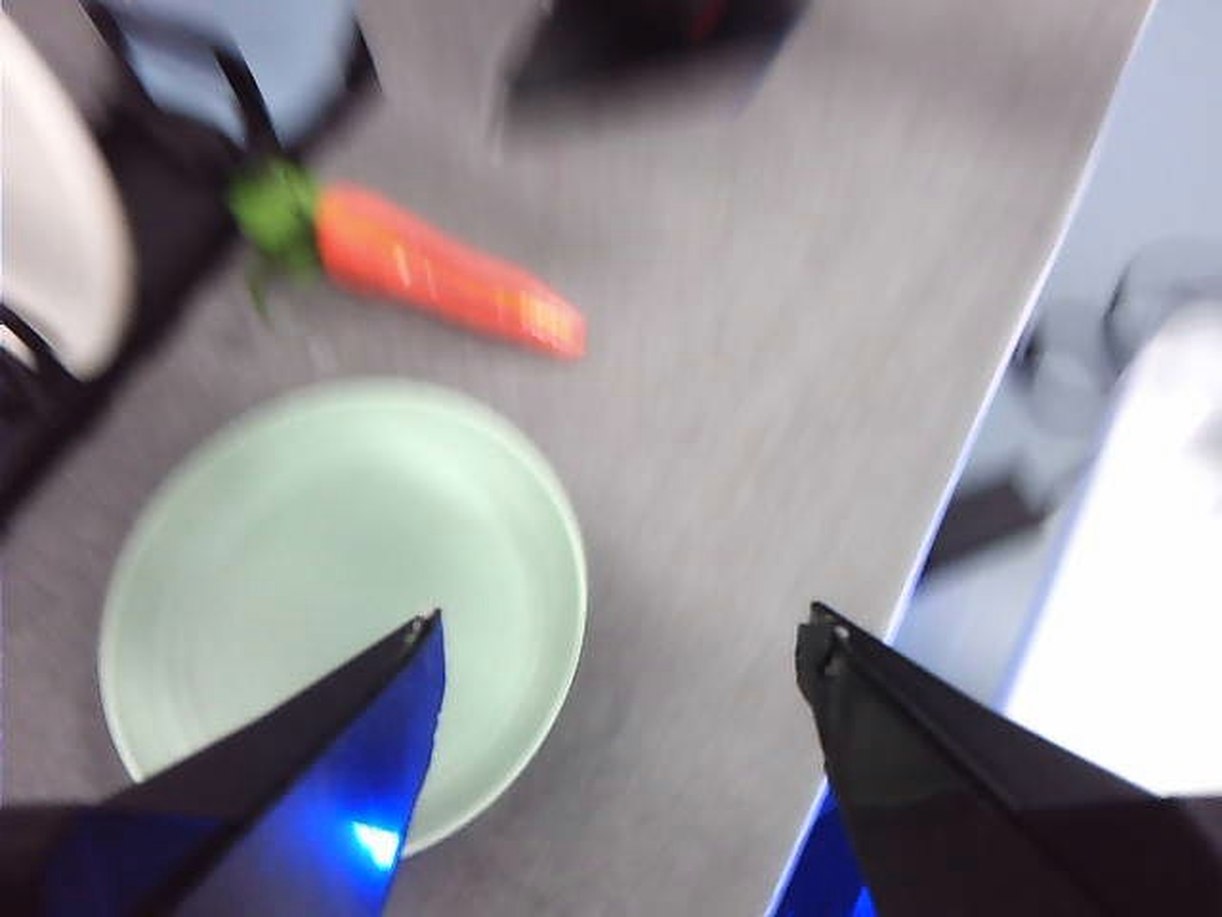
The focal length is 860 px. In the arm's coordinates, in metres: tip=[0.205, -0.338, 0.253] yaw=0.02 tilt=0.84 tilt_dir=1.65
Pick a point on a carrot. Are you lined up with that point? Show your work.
Carrot: pixel (449, 285)
Spot straight below the gripper: (667, 803)
Gap right in the picture ≈ -0.097 m
Gap up in the picture ≈ 0.228 m
Picture right, in the arm's axes = (cos(yaw), sin(yaw)) = (cos(0.02), sin(0.02)) = (1.000, 0.020)
Picture up, in the arm's axes = (-sin(yaw), cos(yaw)) = (-0.020, 1.000)
Move = gap right × picture right + gap up × picture up = -0.097 × (1.000, 0.020) + 0.228 × (-0.020, 1.000) = (-0.102, 0.226) m
Target = tip + move = (0.205, -0.338) + (-0.102, 0.226) = (0.103, -0.112) m
Length of the move = √((-0.102)² + 0.226²) = 0.248 m
Lined up (within 0.02 m)? 0.248 ≥ 0.02, so no
